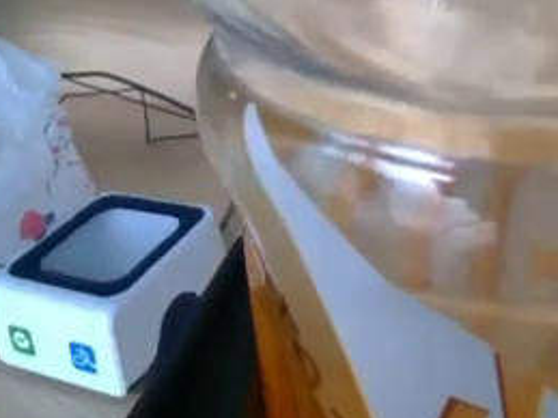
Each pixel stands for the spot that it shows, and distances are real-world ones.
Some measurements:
* **pixel <104, 102> distance from pixel <33, 281>:** 56.0 centimetres
* **depth reading for pixel <117, 205>:** 47.2 centimetres
* **pixel <33, 281> distance from lens:** 41.5 centimetres
